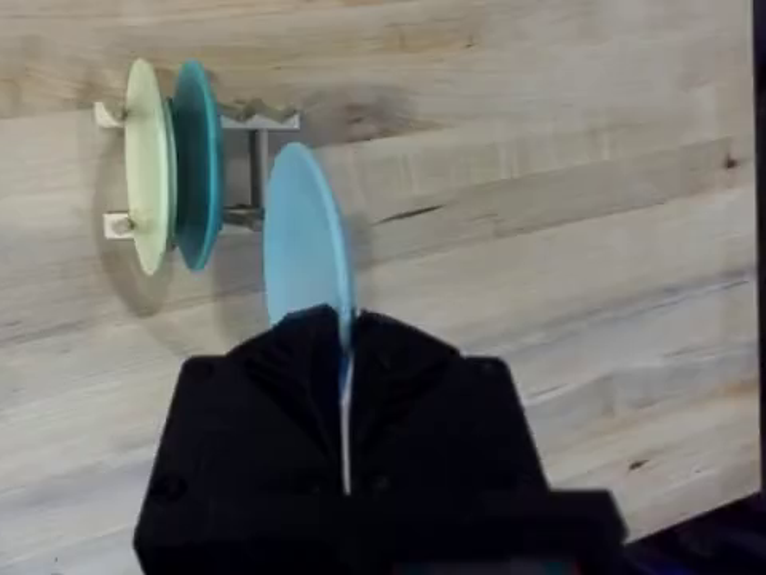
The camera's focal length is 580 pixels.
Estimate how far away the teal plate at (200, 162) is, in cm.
29.4
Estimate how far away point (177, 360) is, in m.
0.401
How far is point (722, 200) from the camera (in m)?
0.522
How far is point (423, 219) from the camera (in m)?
0.439
